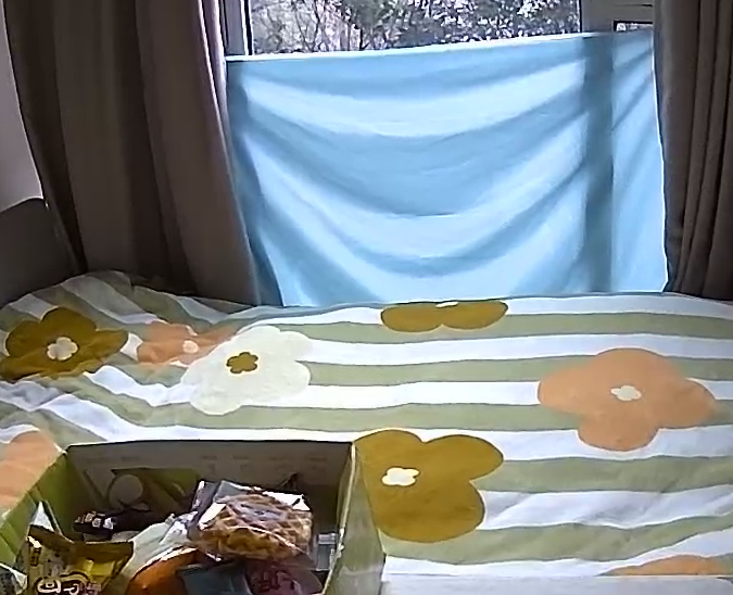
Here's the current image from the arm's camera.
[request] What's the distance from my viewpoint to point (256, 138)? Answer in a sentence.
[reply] The distance between the lens and point (256, 138) is 5.6 ft.
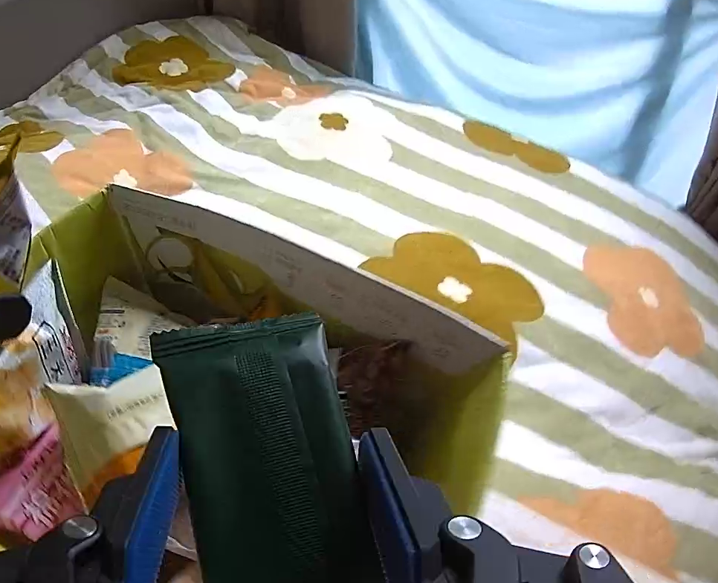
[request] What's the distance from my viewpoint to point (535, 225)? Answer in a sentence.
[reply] The distance between the lens and point (535, 225) is 2.7 ft.
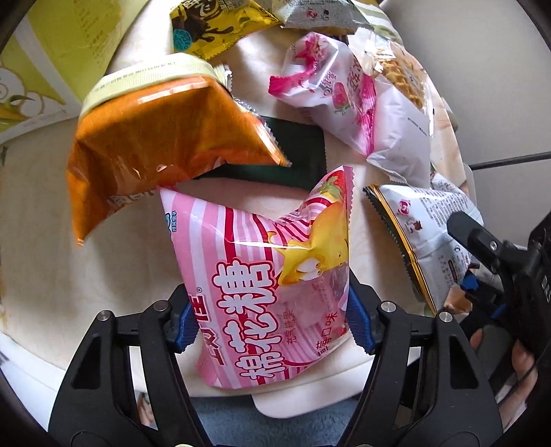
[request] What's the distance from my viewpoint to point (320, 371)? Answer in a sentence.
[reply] The distance between the lens and point (320, 371) is 0.4 ft.
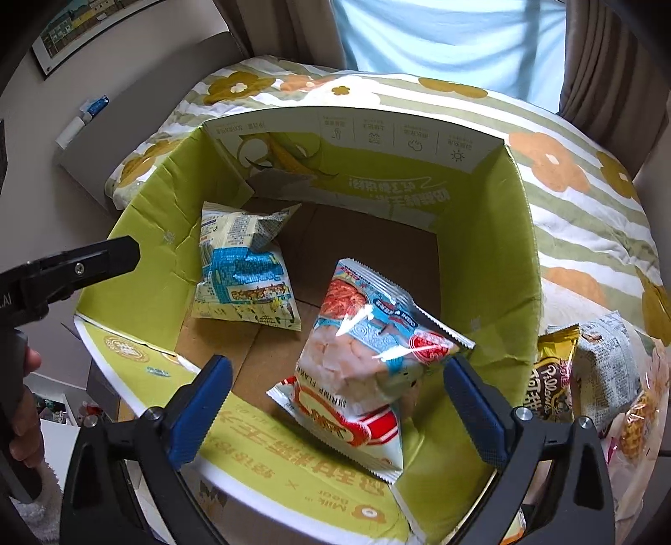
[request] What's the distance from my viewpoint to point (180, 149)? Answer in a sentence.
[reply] The distance between the lens and point (180, 149) is 0.7 ft.
